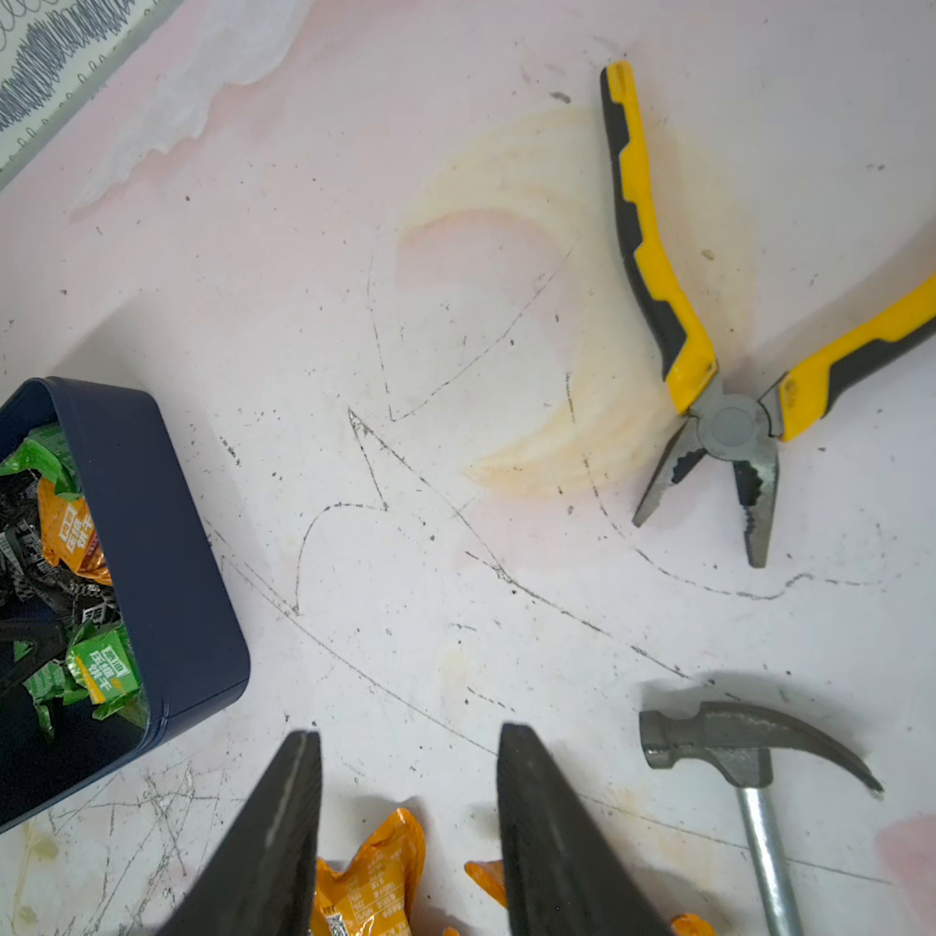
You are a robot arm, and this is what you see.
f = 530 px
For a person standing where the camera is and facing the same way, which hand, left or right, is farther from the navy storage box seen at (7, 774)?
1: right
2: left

1

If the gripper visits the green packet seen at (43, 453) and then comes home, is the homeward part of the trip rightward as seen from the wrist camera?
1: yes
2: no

1

